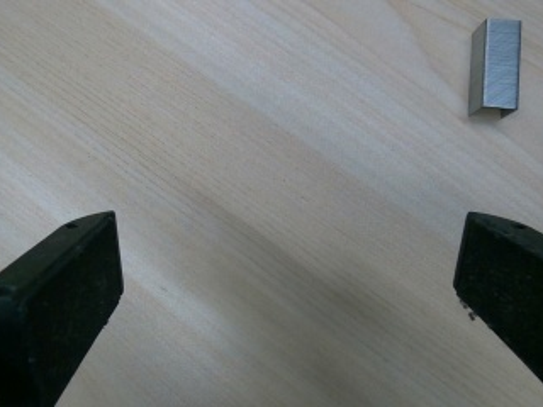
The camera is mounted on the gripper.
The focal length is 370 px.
What distance is the spot at pixel (530,328) from the camera at?
Approximately 2.8 inches.
Depth to the spot at pixel (260,211), please.
Roughly 5.5 inches from the viewpoint.
which one is more distant the spot at pixel (542,306) or the spot at pixel (365,182)
The spot at pixel (365,182) sits farther back.
Work out how far the spot at pixel (231,282) is from the camera's viewpoint.
Estimated at 5.4 inches.
Is the spot at pixel (404,229) more distant from the camera than 4.2 inches?
yes
